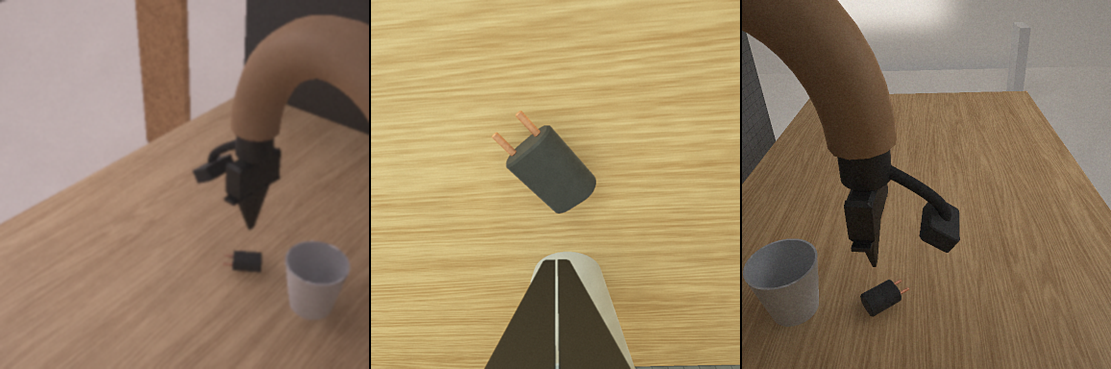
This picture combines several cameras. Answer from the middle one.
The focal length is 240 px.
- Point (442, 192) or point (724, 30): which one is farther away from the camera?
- Point (442, 192)
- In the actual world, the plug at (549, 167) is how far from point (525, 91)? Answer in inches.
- Approx. 1.8 inches
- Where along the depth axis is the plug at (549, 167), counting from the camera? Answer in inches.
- Approx. 5.1 inches
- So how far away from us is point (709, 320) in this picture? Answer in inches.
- Approx. 10.3 inches
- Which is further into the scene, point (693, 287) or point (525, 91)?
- Point (693, 287)
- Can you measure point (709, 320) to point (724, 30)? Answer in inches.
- Approx. 11.2 inches
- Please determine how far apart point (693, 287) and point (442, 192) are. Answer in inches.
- Approx. 9.5 inches
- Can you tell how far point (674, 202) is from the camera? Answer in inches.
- Approx. 6.8 inches
